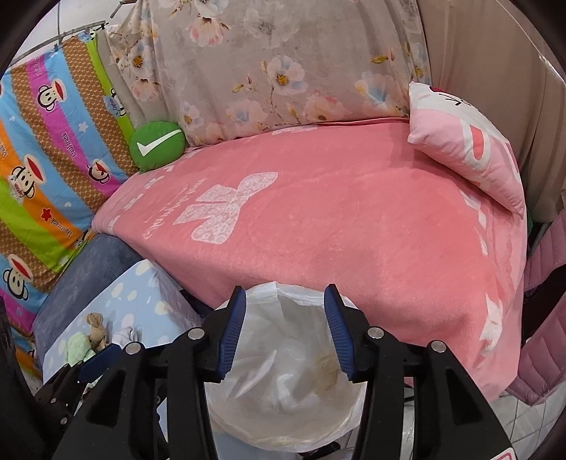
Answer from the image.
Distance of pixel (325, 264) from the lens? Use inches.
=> I'd say 12.8 inches.
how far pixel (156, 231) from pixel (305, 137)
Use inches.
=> They're about 22.6 inches apart.
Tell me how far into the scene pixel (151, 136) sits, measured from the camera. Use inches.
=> Somewhere near 39.3 inches.
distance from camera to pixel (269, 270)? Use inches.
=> Looks like 13.8 inches.
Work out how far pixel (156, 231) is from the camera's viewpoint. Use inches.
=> It's roughly 20.8 inches from the lens.
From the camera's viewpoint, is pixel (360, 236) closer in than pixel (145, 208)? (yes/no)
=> Yes.
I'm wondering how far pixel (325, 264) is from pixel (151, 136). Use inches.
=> Looks like 48.6 inches.
